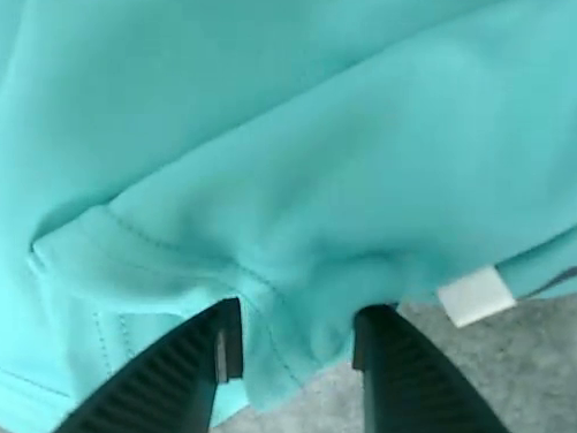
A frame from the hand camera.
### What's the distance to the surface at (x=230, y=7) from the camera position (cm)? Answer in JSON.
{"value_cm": 11.7}

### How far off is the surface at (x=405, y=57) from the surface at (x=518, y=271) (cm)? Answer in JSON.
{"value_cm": 6.1}

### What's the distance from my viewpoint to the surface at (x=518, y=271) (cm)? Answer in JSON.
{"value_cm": 13.4}

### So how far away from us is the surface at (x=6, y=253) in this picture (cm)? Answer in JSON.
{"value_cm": 13.5}

